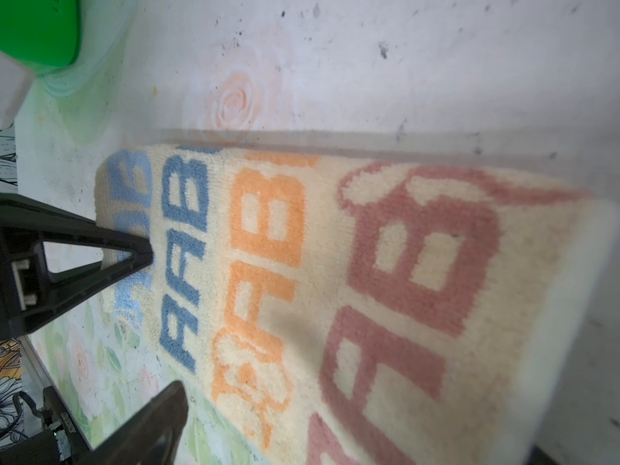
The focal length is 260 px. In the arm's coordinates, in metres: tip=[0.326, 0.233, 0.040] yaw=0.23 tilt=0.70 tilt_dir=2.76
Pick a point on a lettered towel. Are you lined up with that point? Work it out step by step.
Lettered towel: pixel (364, 299)
Spot straight below the gripper: (325, 382)
Offset right in the picture ~ 0.015 m
Offset up in the picture ~ 0.032 m
Picture right, in the arm's axes = (cos(yaw), sin(yaw)) = (cos(0.23), sin(0.23)) = (0.974, 0.228)
Picture up, in the arm's axes = (-sin(yaw), cos(yaw)) = (-0.228, 0.974)
Move = offset right * picture right + offset up * picture up = 0.015 * (0.974, 0.228) + 0.032 * (-0.228, 0.974) = (0.007, 0.035) m
New position = tip + move = (0.326, 0.233) + (0.007, 0.035) = (0.333, 0.268) m
Distance to move = sqrt(0.007**2 + 0.035**2) = 0.036 m
Lined up (within 0.02 m)? 0.036 >= 0.02, so no
